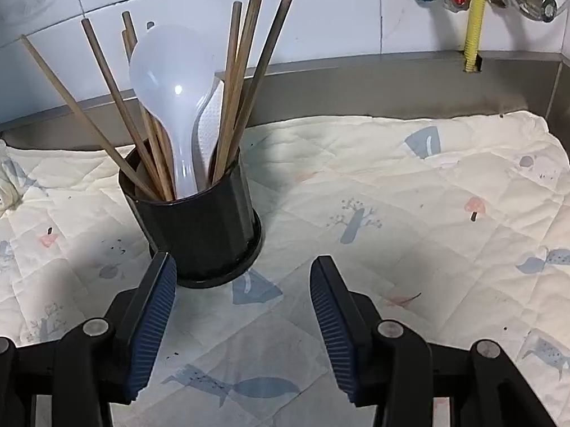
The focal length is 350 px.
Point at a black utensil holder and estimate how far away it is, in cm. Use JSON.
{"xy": [209, 232], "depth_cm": 26.6}
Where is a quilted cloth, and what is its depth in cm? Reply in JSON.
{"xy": [468, 229], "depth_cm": 28.9}
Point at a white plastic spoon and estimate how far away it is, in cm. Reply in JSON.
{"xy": [175, 62], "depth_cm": 28.2}
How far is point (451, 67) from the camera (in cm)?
34.8
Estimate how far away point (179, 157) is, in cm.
28.8
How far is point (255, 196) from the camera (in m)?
0.38
